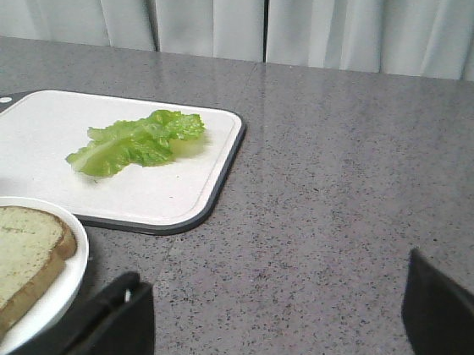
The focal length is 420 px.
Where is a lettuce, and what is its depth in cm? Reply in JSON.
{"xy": [141, 141], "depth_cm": 46.6}
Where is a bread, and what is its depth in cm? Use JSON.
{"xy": [38, 241], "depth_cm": 33.4}
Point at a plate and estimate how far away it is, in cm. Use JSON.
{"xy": [52, 306], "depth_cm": 30.7}
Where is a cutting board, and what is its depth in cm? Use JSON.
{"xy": [161, 200], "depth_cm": 40.9}
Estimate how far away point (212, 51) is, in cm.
74.8
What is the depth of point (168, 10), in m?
0.712
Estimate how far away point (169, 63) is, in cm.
71.0
